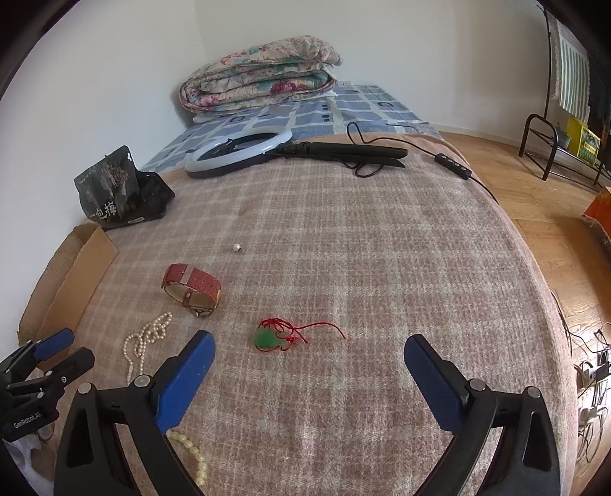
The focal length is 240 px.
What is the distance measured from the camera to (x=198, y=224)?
1.008 feet

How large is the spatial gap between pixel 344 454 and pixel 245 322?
0.136 metres

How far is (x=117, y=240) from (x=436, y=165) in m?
0.592

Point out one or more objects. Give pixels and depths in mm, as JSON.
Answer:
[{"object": "bed", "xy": [343, 248], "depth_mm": 236}, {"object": "jade pendant", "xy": [267, 339], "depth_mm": 183}]

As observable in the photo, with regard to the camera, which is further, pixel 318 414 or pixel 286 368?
pixel 286 368

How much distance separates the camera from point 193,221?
0.315 metres

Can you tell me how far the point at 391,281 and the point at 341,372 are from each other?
0.092 meters

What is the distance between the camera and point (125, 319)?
0.216 metres

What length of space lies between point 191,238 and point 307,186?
177 millimetres

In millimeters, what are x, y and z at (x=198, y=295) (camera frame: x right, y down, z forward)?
(-110, 30, 217)

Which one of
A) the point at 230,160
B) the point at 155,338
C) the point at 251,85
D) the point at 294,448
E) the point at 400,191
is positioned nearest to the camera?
the point at 294,448

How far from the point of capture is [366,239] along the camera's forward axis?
0.240 m

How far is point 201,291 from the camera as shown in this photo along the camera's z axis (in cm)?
18.0

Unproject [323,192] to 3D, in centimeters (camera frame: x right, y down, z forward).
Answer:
(2.2, -10.0, 30.9)

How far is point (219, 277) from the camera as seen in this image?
23.6 centimetres

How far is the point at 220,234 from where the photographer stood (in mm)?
282

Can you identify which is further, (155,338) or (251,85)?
(251,85)

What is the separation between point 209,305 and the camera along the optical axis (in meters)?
0.208
